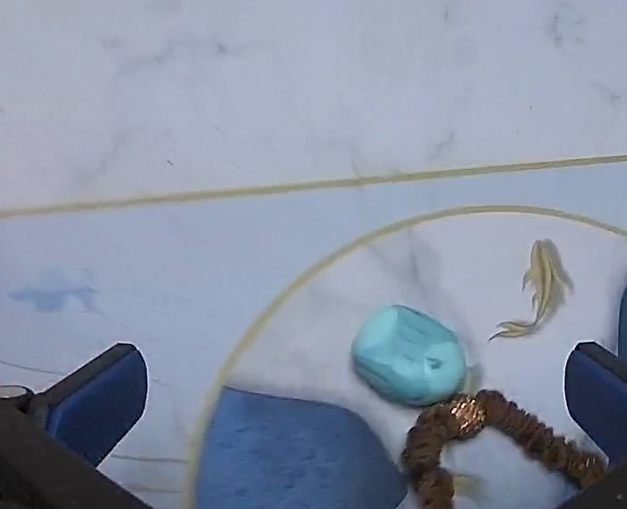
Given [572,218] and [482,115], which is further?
[482,115]

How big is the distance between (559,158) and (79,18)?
0.260 meters

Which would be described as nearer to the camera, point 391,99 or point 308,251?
point 308,251

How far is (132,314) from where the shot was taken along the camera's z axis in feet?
0.790

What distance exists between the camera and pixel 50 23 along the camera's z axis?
0.325m

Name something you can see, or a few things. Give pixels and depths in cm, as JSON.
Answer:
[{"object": "turquoise block", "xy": [409, 355], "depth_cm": 21.5}]

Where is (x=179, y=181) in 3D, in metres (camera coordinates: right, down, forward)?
(-0.057, -0.030, 0.274)

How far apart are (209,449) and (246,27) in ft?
0.707

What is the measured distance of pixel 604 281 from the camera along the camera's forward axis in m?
0.258

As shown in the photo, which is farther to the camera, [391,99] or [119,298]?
[391,99]

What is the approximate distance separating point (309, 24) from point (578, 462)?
0.249m

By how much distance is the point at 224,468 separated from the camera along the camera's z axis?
212 millimetres

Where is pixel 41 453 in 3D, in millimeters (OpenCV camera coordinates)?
(-37, 28, 83)

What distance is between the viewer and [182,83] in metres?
0.305

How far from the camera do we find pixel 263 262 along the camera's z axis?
0.838 feet

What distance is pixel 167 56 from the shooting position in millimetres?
314

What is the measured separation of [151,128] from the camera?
289 millimetres

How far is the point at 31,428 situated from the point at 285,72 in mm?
251
